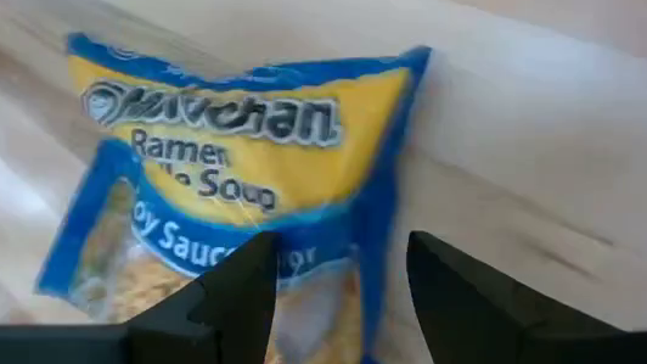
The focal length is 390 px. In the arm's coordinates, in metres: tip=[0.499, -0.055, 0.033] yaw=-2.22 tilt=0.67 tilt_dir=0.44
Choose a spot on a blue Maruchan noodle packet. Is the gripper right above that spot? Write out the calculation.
Blue Maruchan noodle packet: at (248, 154)
Where the gripper would land: (342, 247)
Gap right in the picture ≈ -0.024 m
Gap up in the picture ≈ 0.025 m
Picture right, in the arm's axes = (cos(yaw), sin(yaw)) = (cos(-2.22), sin(-2.22)) = (-0.605, -0.797)
Picture up, in the arm's axes = (-sin(yaw), cos(yaw)) = (0.797, -0.605)
Move = gap right × picture right + gap up × picture up = -0.024 × (-0.605, -0.797) + 0.025 × (0.797, -0.605) = (0.034, 0.004) m
New position = tip + move = (0.499, -0.055) + (0.034, 0.004) = (0.533, -0.051) m
Distance to move = √(0.034² + 0.004²) = 0.034 m
Lined up (within 0.02 m)? 0.034 ≥ 0.02, so no
